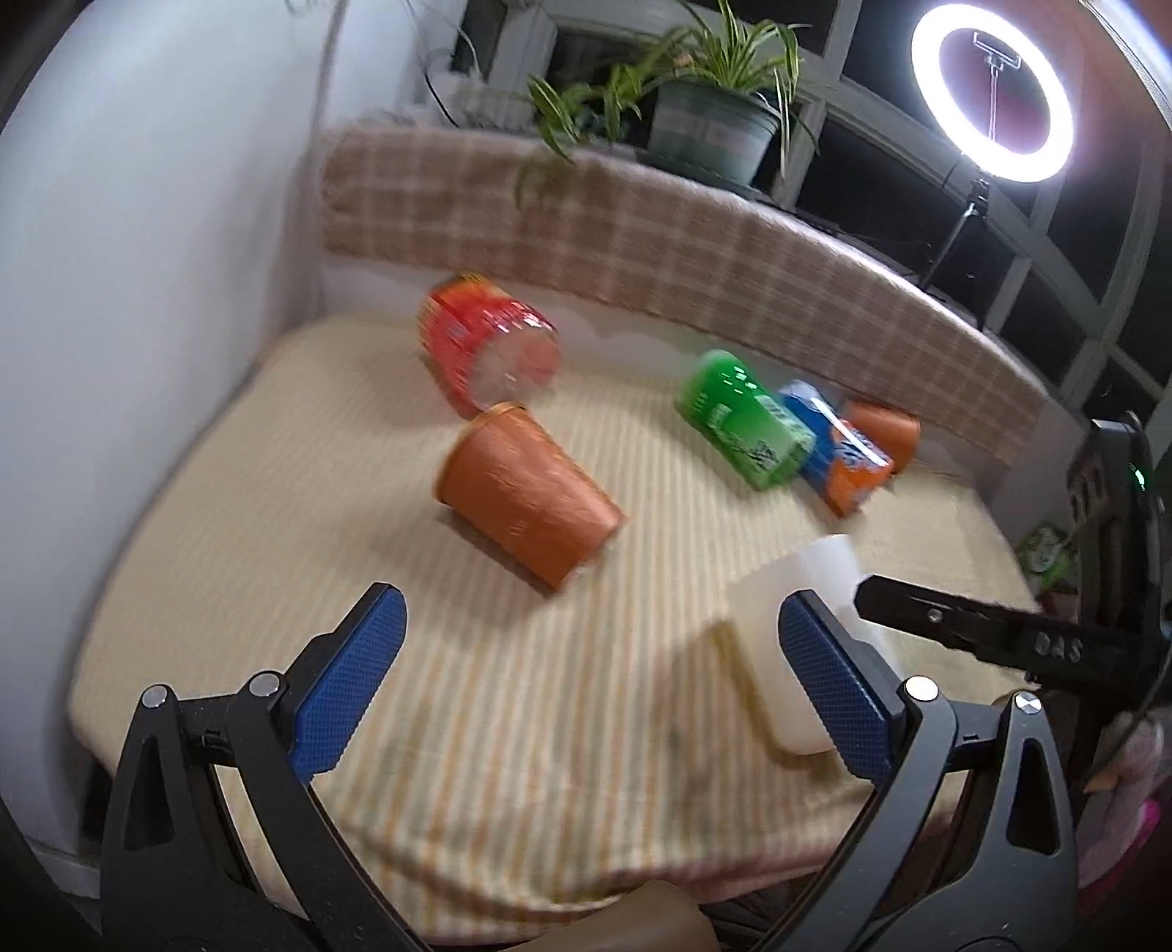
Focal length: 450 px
Q1. If someone dragged the orange paper cup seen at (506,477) to the potted plant, would that drag bring the object closer to the camera or farther from it?
[a] closer [b] farther
A1. b

Q2. Can you tell me if the orange paper cup is narrow enough for a gripper that opens to 0.029 m?
[a] No [b] Yes
A2. a

Q3. Getting the orange paper cup to the potted plant means moving it which way on screen, right or left?
[a] left [b] right
A3. b

Q4. quick one: in the image, would the potted plant go down or up to get to the orange paper cup?
[a] down [b] up
A4. a

